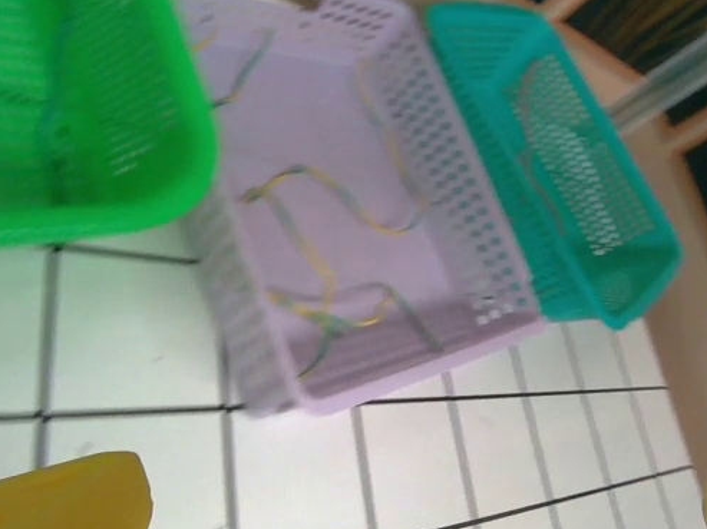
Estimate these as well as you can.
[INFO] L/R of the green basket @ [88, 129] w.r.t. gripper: Left.
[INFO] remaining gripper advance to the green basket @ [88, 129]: 29.4 cm.
